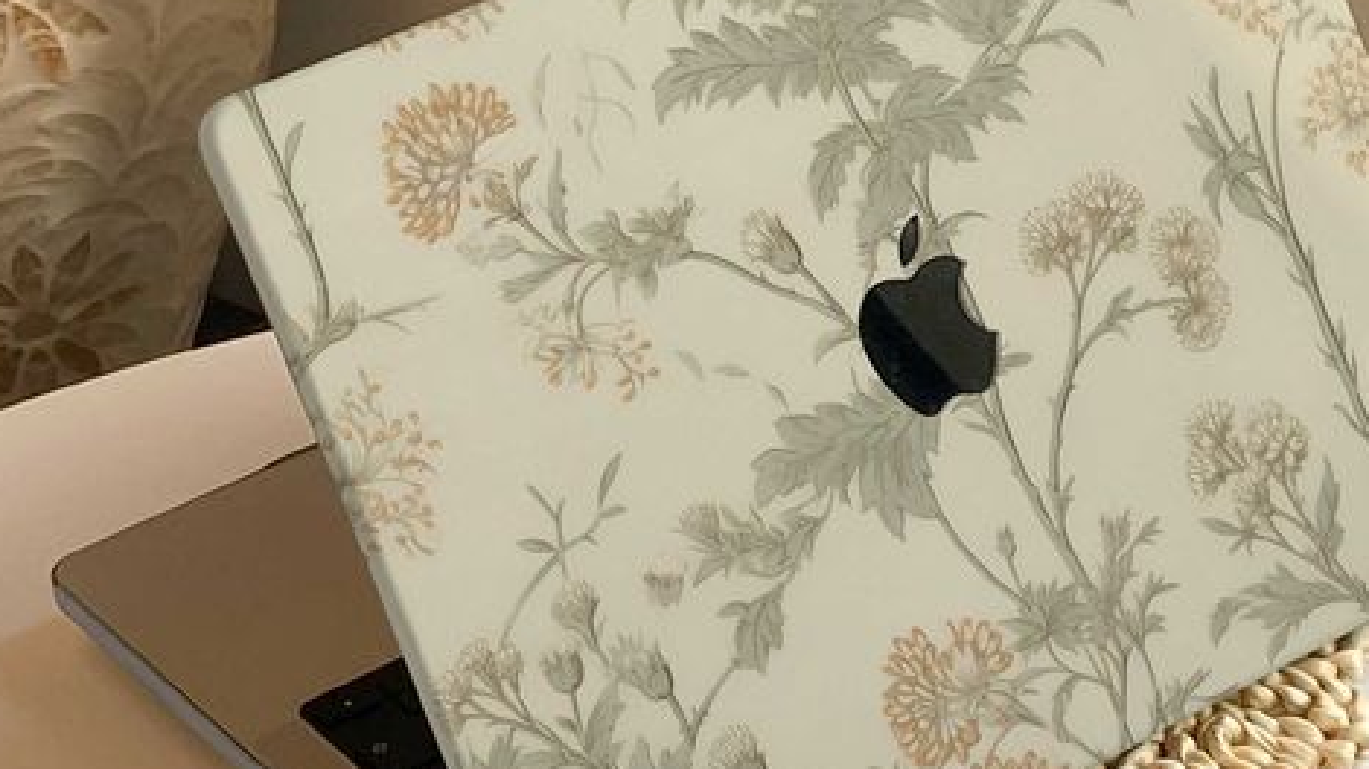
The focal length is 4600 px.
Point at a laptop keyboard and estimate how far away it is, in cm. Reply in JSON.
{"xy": [394, 750], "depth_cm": 110.8}
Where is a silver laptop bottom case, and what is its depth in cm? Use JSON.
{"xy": [266, 656], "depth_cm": 114.9}
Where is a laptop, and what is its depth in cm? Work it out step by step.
Position in the image: (817, 385)
Opposite edges: (211, 735), (1364, 59)
Size in pixels = √((1364 - 211)² + (735 - 59)²) = 1337 px
True size ≈ 31.9 cm
Depth = focal length · true size / size in pixels = 4600 · 31.9 / 1337 = 109.8 cm
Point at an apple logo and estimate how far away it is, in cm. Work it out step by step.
Position in the image: (927, 330)
Opposite edges: (904, 225), (945, 406)
Size in pixels = √((945 - 904)² + (406 - 225)²) = 186 px
True size ≈ 4.4 cm
Depth = focal length · true size / size in pixels = 4600 · 4.4 / 186 = 108.8 cm
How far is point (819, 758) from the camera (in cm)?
106.9
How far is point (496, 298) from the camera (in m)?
1.05
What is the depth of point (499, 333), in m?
1.05
